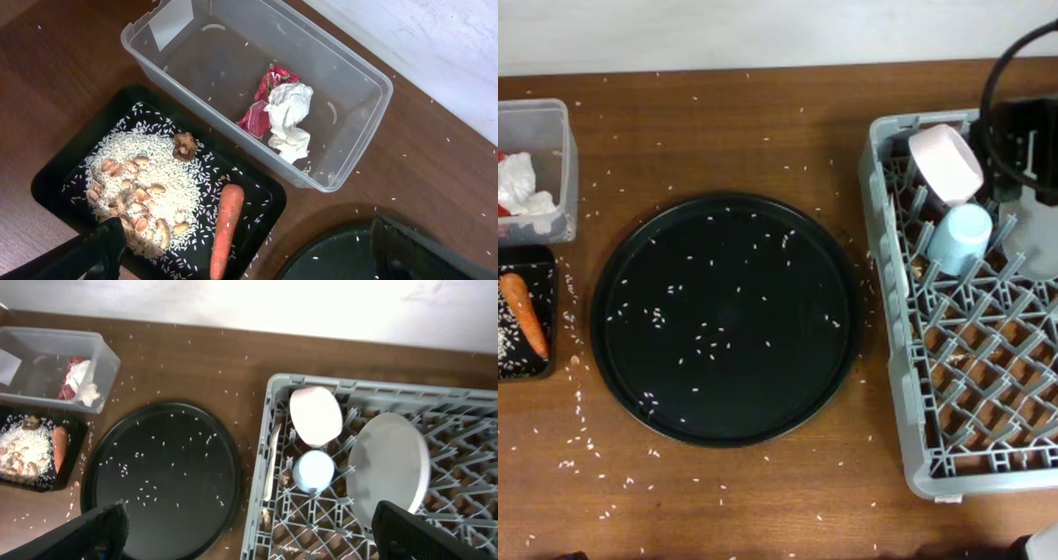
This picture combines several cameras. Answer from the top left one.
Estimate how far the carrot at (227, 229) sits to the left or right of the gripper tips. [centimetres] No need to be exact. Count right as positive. -3
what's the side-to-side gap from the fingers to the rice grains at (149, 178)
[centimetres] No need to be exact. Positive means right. -14
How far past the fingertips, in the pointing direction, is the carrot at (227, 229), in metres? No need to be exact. 0.17
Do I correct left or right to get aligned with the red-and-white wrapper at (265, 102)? right
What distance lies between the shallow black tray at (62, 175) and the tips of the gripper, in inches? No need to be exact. 14
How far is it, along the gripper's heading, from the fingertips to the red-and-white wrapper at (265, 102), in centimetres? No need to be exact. 31
